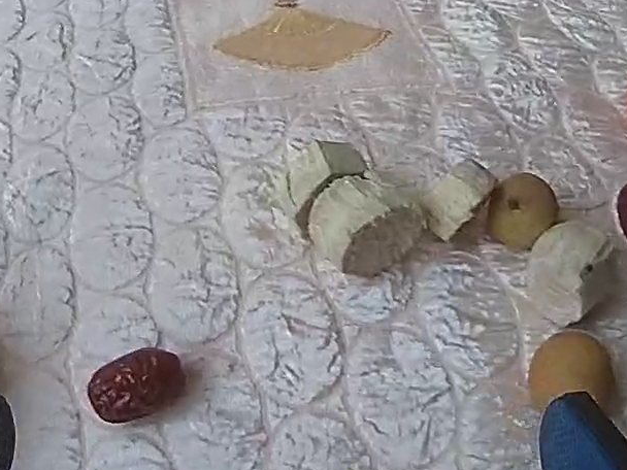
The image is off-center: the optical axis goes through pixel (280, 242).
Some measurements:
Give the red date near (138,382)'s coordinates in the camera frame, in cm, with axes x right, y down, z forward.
(-3.9, 4.4, 17.3)
